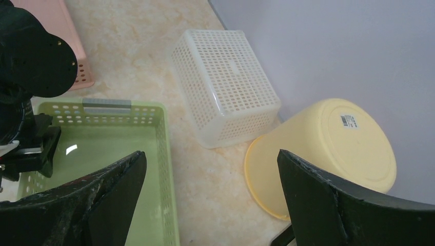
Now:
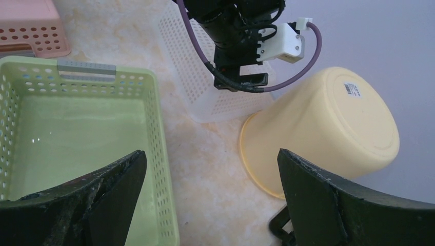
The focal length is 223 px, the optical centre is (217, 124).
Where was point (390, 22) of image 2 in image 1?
[388, 54]
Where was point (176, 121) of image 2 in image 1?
[185, 144]
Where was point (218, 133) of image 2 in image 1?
[224, 155]
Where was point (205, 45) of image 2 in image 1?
[212, 73]
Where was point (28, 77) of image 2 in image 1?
[59, 112]
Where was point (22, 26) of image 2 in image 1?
hidden
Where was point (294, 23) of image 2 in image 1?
moved
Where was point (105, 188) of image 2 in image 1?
on the gripper
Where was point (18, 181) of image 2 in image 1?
hidden
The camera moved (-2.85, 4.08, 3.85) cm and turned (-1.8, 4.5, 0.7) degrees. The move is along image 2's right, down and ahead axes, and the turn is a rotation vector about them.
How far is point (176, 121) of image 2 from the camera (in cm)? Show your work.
In image 1: (185, 144)
Lens distortion: small
Without the rotation = (185, 144) rotated by (1.8, -4.5, -0.7) degrees = (167, 138)
Parallax in y = 138 - 121 = 17 px
Pixels from centre = 138 - 124 = 14 px
Depth = (focal length × move down - pixels from centre × move ahead) / parallax = (223 × 4.08 - 14 × 3.85) / 17 = (909.84 - 53.9) / 17 = 855.94 / 17 = 50.3 cm
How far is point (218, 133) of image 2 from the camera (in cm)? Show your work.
In image 1: (224, 155)
Lens distortion: small
Without the rotation = (224, 155) rotated by (1.8, -4.5, -0.7) degrees = (207, 148)
Parallax in y = 148 - 133 = 15 px
Pixels from centre = 148 - 124 = 24 px
Depth = (focal length × move down - pixels from centre × move ahead) / parallax = (223 × 4.08 - 24 × 3.85) / 15 = (909.84 - 92.4) / 15 = 817.44 / 15 = 54.5 cm
